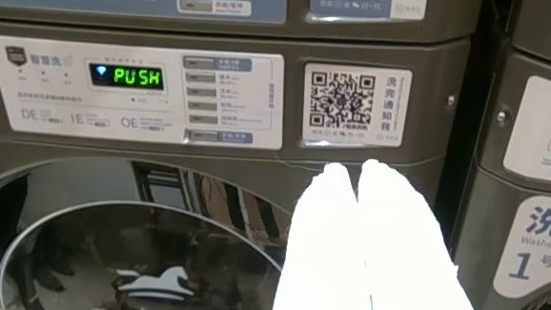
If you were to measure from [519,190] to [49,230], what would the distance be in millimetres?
559

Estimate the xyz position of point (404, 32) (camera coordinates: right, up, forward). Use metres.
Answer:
(0.119, 0.111, 0.577)

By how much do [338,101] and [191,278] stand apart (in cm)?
33.0

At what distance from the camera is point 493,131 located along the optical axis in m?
0.63

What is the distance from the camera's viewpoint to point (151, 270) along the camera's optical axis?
2.654 feet

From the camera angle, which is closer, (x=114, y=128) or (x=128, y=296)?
(x=114, y=128)

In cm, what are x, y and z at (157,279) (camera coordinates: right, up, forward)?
(-15.5, -16.3, 81.7)

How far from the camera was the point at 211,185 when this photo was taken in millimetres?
702

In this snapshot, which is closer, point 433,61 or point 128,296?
point 433,61

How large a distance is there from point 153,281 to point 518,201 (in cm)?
46.8

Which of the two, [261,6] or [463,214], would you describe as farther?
[463,214]

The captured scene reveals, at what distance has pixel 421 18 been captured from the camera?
0.57m

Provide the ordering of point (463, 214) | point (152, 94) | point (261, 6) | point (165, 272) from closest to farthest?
point (261, 6) < point (152, 94) < point (463, 214) < point (165, 272)

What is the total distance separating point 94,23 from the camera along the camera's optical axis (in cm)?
59.5

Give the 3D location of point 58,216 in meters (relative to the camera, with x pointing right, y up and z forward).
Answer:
(-0.264, -0.075, 0.766)

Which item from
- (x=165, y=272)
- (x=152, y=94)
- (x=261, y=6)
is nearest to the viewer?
(x=261, y=6)

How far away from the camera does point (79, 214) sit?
2.496 ft

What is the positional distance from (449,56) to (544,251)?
0.815ft

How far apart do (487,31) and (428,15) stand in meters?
0.11

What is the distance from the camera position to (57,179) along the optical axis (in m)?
0.72

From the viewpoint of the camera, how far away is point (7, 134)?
2.248 ft

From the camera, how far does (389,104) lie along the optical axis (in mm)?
623

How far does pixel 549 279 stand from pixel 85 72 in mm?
551
